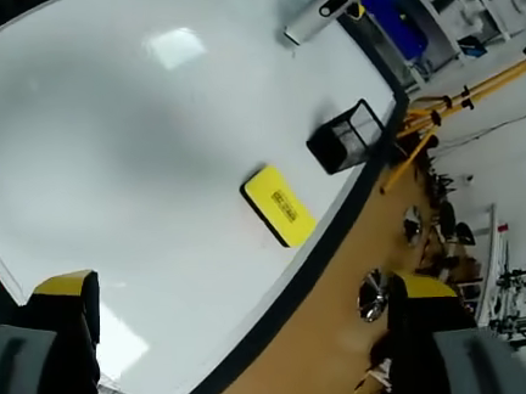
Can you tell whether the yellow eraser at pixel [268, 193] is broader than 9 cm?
No.
